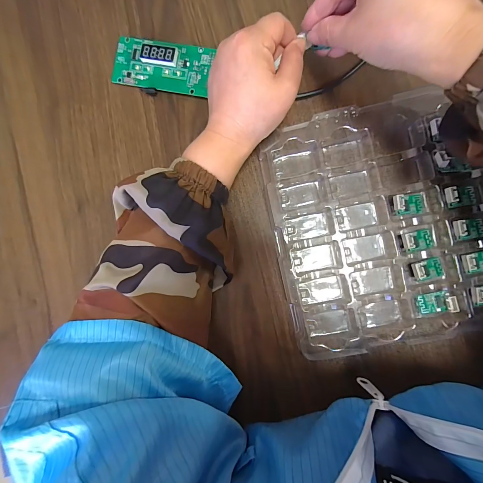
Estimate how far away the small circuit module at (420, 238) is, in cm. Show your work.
Opposite edges: (402, 245), (434, 236)
True size ≈ 2.9 cm
Apparent size = √((434 − 402)² + (245 − 236)²) = 33 px
Focal length ≈ 270 px
Distance = focal length × true size / apparent size = 270 × 2.9 / 33 = 23.7 cm
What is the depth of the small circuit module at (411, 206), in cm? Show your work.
Opposite edges: (392, 206), (425, 203)
True size ≈ 3.0 cm
Apparent size = √((425 − 392)² + (206 − 203)²) = 33 px
Distance = focal length × true size / apparent size = 270 × 3.0 / 33 = 24.5 cm
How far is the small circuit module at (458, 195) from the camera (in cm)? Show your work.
Opposite edges: (444, 197), (477, 197)
True size ≈ 2.8 cm
Apparent size = 477 − 444 = 33 px
Distance = focal length × true size / apparent size = 270 × 2.8 / 33 = 22.9 cm
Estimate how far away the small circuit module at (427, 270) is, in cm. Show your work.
Opposite edges: (412, 274), (442, 266)
True size ≈ 2.7 cm
Apparent size = √((442 − 412)² + (274 − 266)²) = 31 px
Distance = focal length × true size / apparent size = 270 × 2.7 / 31 = 23.5 cm
